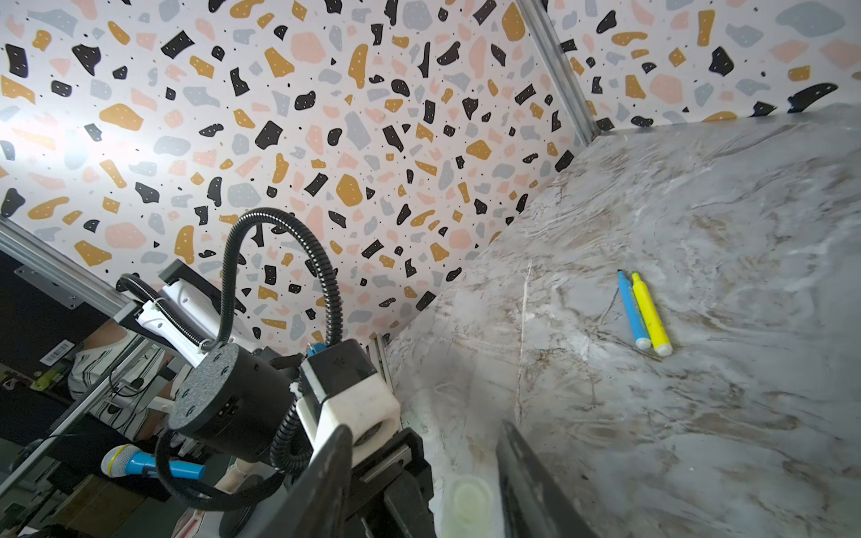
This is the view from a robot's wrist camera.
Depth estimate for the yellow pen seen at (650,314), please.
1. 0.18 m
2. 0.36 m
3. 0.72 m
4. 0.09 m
2

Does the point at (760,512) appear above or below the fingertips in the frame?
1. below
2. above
1

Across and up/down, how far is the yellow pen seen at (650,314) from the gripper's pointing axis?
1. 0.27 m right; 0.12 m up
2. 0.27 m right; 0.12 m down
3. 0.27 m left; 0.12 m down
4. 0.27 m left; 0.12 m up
2

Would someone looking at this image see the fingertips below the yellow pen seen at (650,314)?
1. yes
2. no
1

